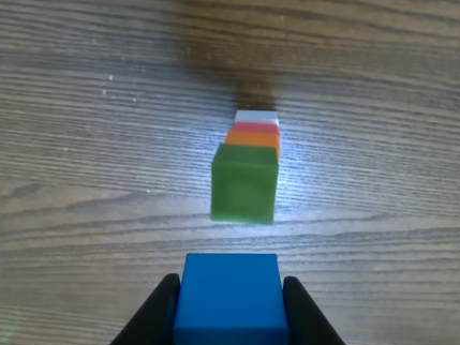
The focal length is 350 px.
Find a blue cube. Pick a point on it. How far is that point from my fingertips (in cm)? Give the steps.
Where the fingertips would meet: pixel (231, 295), depth ~ 9.9 cm
Blue cube: pixel (230, 321), depth ~ 8.0 cm
Forward = object depth - fingertip depth = 8.0 - 9.9 = -1.9 cm
Right of the fingertips ~ 0.0 cm
Down from the fingertips ~ 0.0 cm
Total distance = sqrt(forward**2 + right**2 + down**2) = sqrt((-1.9)**2 + 0.0**2 + 0.0**2) = 1.9 cm
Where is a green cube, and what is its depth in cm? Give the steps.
Pixel: (245, 163)
Opposite edges: (241, 221), (247, 146)
Size in pixels = sqrt((247 - 241)**2 + (221 - 146)**2) = 75 px
Physical size ~ 3.2 cm
Depth = focal length * physical size / size in pixels = 350 * 3.2 / 75 = 14.9 cm
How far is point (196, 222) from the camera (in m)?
0.261
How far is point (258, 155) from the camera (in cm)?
14.5
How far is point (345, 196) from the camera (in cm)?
24.6
